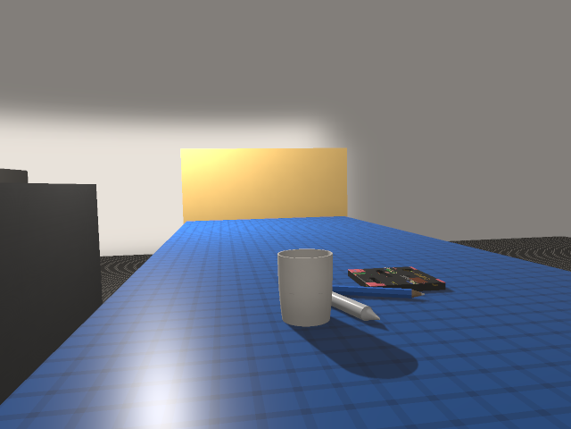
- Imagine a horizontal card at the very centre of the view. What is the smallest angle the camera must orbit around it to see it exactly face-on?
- about 86 deg
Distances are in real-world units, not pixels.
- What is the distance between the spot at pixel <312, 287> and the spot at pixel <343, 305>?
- about 5.3cm
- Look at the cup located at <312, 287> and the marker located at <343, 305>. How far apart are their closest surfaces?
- about 1.4cm
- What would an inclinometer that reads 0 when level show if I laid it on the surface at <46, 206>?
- about 90 deg
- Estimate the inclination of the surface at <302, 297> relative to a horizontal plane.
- about 87 deg
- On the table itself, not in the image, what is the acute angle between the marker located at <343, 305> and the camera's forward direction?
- about 27 deg
